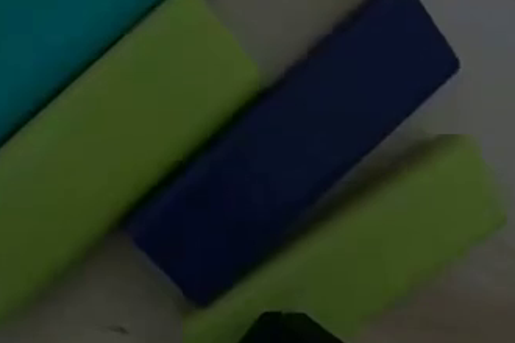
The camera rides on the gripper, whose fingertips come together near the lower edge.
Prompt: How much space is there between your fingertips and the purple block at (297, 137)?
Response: around 4.0 cm

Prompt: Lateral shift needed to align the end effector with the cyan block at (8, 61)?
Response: 5.3 cm to the left

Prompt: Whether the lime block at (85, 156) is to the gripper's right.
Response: no

